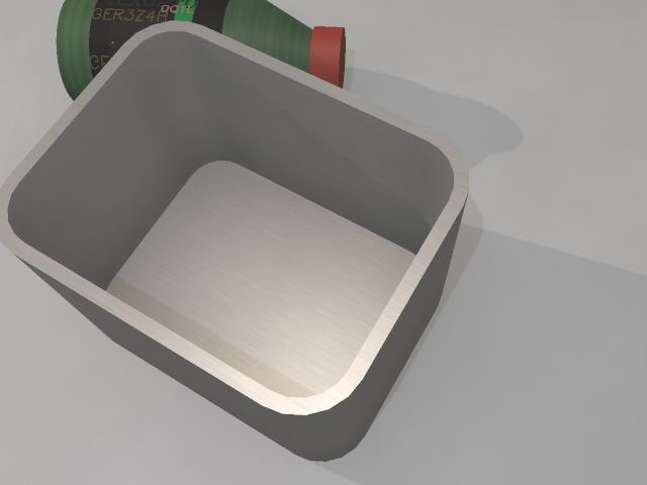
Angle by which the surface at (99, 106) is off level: 90 degrees
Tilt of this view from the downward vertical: 25 degrees
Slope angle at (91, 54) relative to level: 43 degrees
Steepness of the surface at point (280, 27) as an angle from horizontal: 29 degrees
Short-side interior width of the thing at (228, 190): 9.2 cm
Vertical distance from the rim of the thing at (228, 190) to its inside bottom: 8.8 cm
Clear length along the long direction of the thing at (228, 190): 12.3 cm
